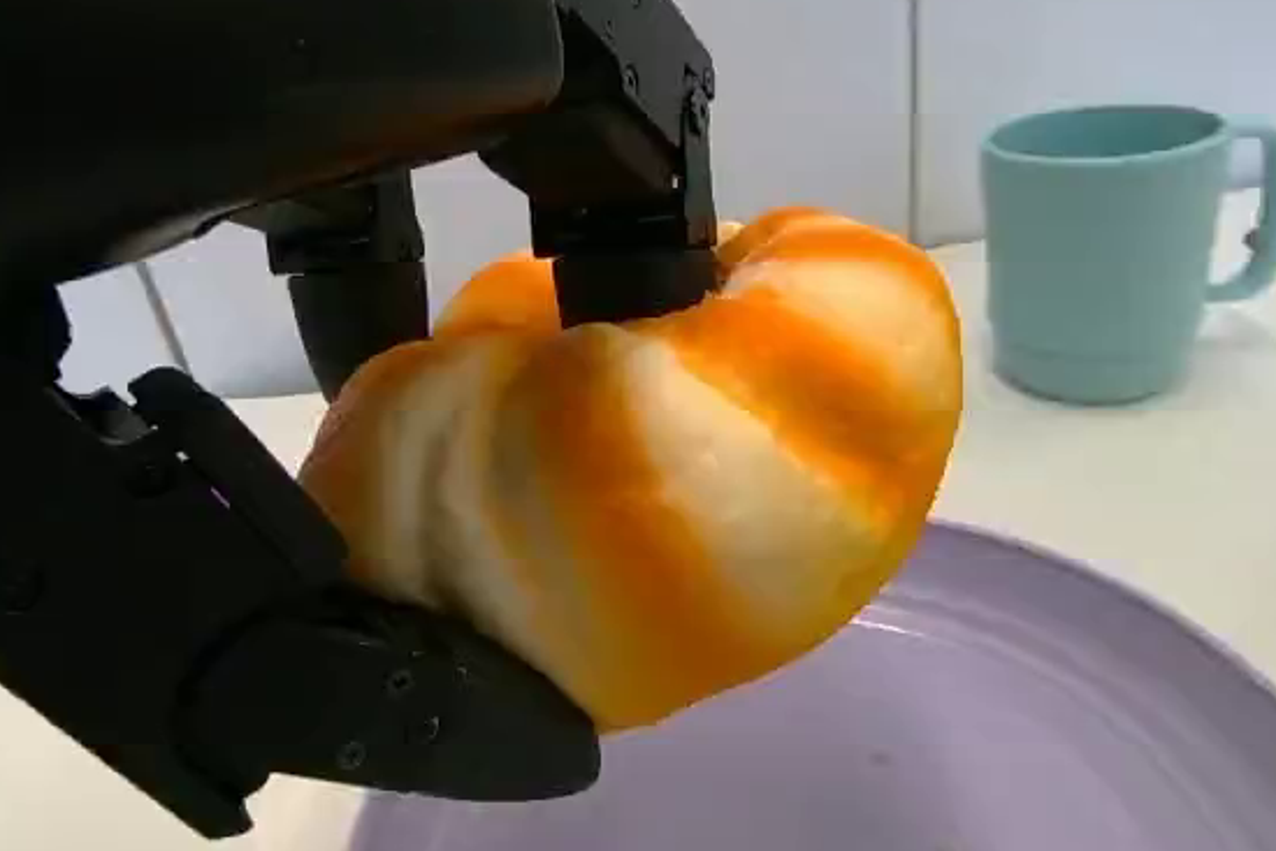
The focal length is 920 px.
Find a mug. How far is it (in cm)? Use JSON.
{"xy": [1107, 246], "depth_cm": 32.0}
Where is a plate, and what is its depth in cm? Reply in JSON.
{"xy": [980, 752], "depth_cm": 21.7}
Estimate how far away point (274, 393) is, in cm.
52.1
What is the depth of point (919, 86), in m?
0.47
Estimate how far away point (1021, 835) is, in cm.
19.7
